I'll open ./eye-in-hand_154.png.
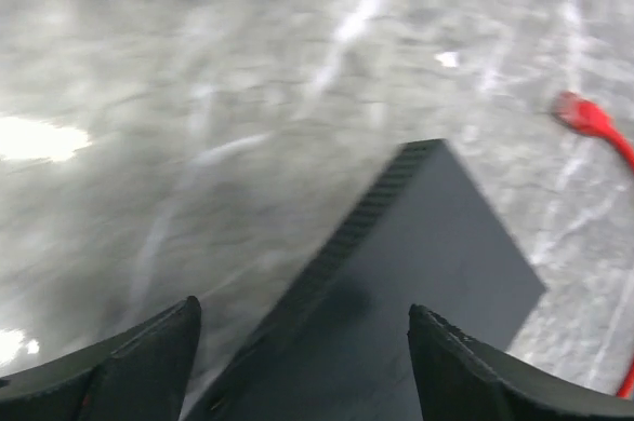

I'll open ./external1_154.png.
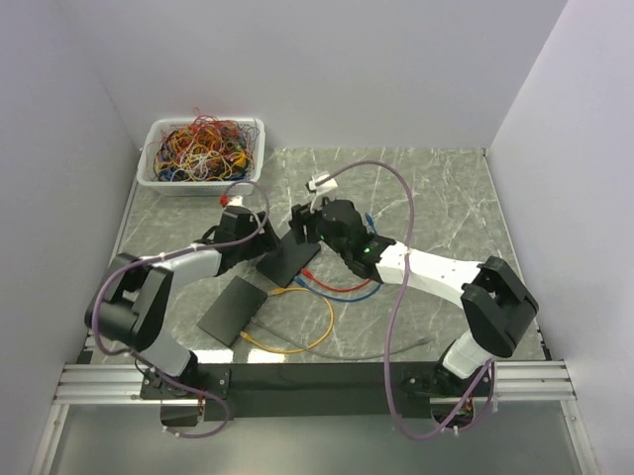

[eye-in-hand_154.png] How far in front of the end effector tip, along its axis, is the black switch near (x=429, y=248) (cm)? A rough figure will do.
3 cm.
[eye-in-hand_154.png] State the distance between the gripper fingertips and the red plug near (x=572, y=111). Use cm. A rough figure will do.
19 cm.
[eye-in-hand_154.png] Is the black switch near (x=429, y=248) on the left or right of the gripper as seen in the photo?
Right.
